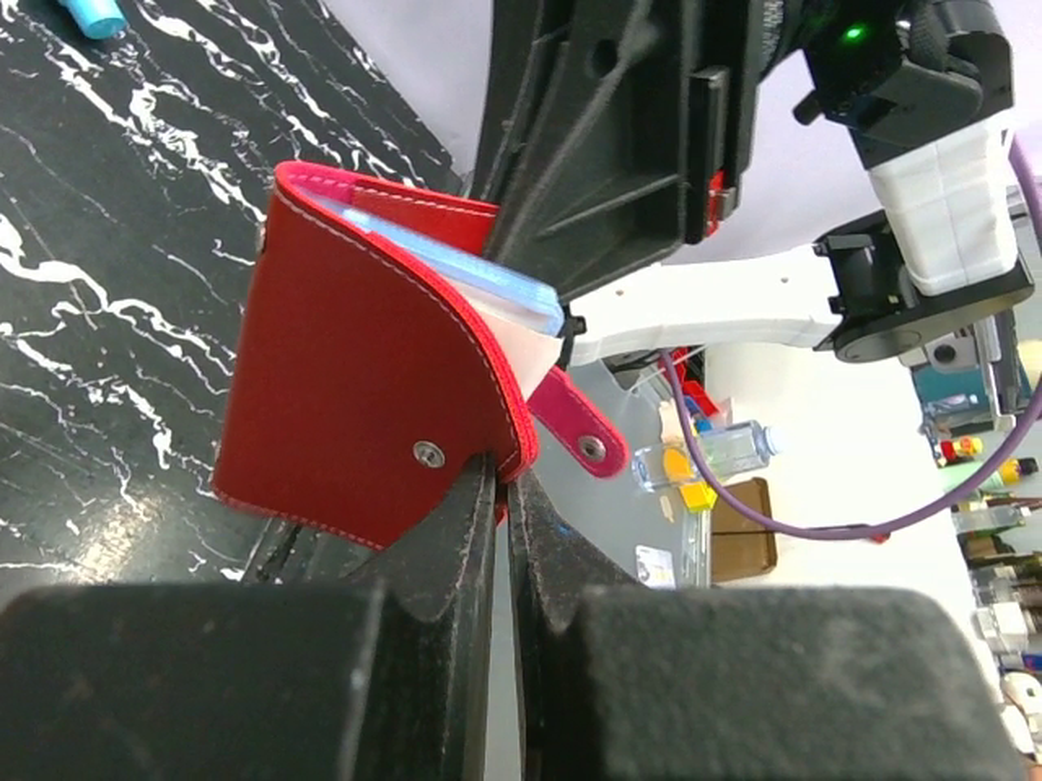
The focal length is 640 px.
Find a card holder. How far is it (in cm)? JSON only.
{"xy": [375, 381], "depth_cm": 14.2}
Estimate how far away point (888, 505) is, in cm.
228.4
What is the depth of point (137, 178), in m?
0.39
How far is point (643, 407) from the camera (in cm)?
86.6
